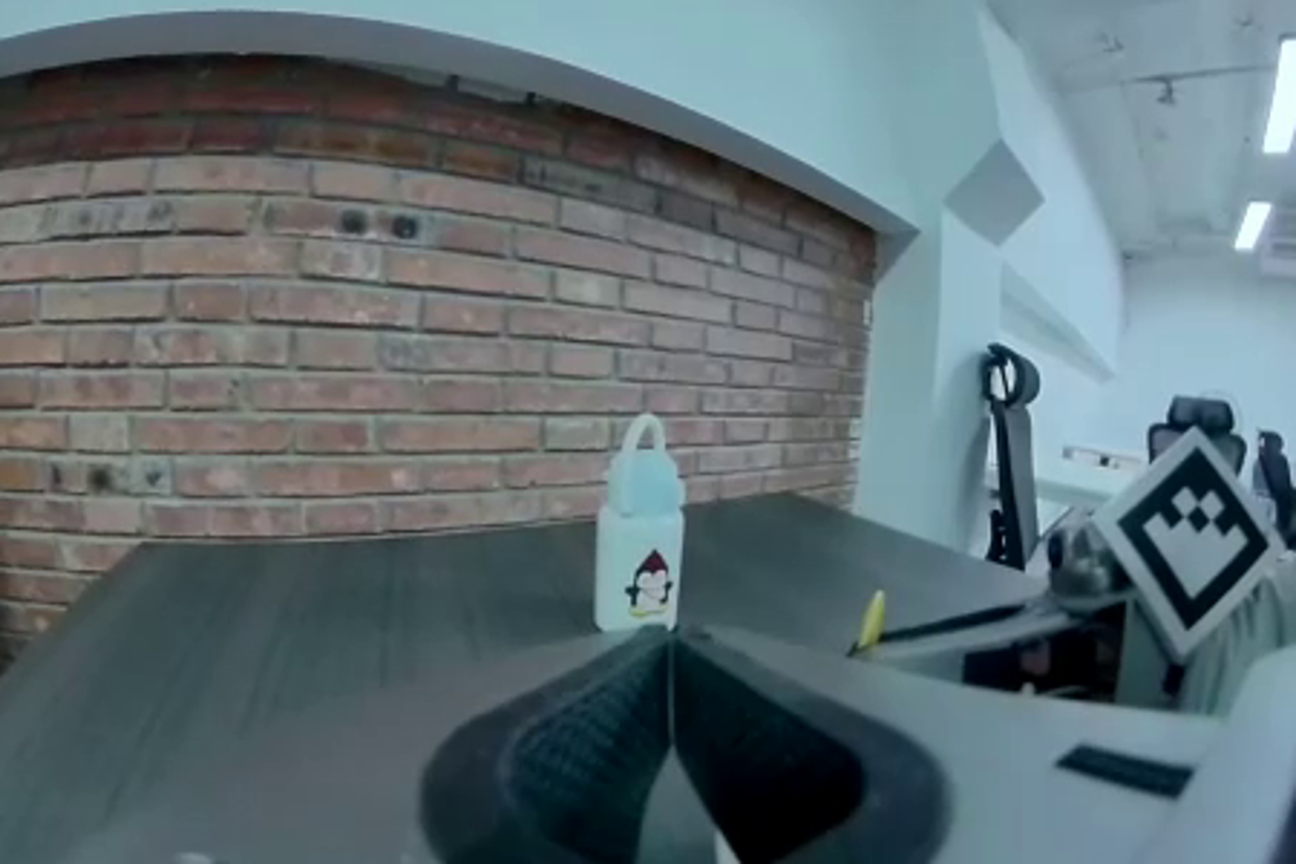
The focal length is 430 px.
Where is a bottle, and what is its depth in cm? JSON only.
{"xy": [640, 519], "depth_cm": 38.7}
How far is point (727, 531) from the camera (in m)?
0.706
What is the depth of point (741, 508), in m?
0.829
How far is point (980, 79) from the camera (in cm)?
76.2
